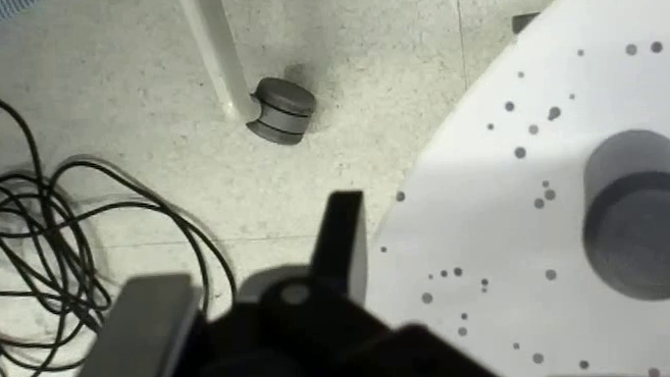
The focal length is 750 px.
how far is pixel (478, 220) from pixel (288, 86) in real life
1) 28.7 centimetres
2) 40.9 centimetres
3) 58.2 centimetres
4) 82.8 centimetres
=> 3) 58.2 centimetres
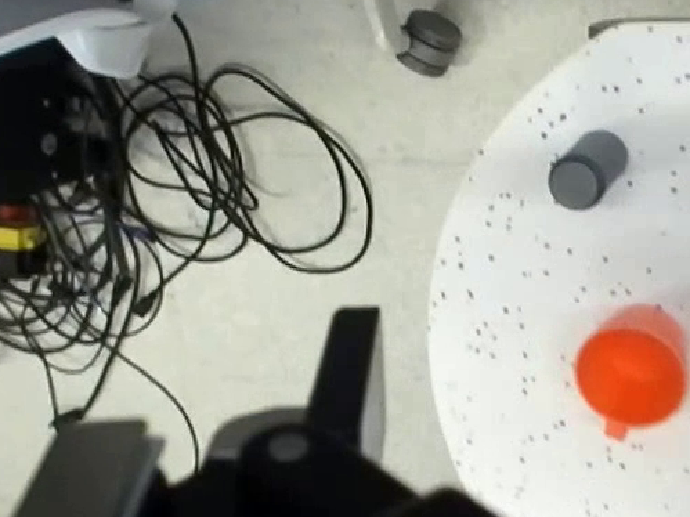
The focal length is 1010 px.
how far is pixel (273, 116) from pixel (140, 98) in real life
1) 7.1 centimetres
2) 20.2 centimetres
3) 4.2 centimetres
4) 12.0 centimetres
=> 2) 20.2 centimetres
